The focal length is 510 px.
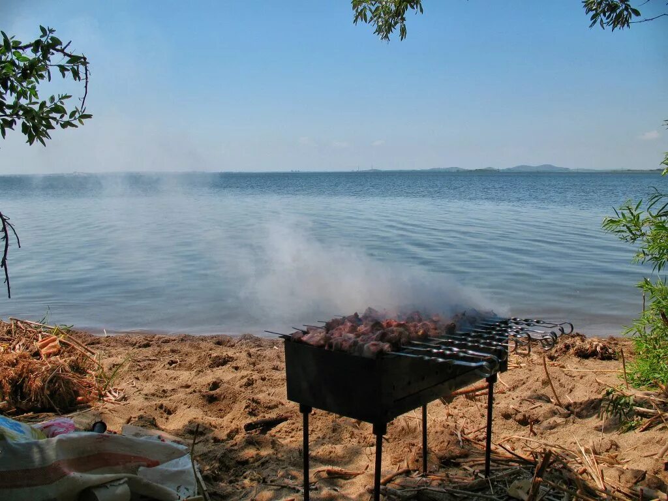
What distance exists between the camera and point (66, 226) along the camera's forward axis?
2509 cm

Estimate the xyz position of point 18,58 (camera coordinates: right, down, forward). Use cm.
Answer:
(-204, -124, 329)

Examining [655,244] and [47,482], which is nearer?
[47,482]

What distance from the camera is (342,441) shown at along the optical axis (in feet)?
15.9

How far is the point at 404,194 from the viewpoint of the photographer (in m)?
56.8

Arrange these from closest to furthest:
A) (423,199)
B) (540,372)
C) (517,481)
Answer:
(517,481)
(540,372)
(423,199)

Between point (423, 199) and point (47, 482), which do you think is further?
point (423, 199)

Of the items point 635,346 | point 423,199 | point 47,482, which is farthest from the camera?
point 423,199

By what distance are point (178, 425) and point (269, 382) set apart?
142cm

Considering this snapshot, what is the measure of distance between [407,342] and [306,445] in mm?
1070

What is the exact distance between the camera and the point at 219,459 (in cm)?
442

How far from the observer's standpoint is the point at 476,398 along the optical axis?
5746 mm

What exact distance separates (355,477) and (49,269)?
1359 cm

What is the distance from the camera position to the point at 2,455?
2973 mm

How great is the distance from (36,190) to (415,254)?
247 ft

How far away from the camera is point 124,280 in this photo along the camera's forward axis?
13.5 metres

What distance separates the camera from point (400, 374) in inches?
127

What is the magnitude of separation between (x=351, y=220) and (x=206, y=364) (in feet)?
67.2

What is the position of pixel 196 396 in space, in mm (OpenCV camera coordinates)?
(-1580, 1670, 5836)

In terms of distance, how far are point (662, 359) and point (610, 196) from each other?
5505 cm

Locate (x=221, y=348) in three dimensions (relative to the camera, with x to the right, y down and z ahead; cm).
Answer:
(-175, 152, 790)

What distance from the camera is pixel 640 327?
17.1ft

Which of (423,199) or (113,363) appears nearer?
(113,363)
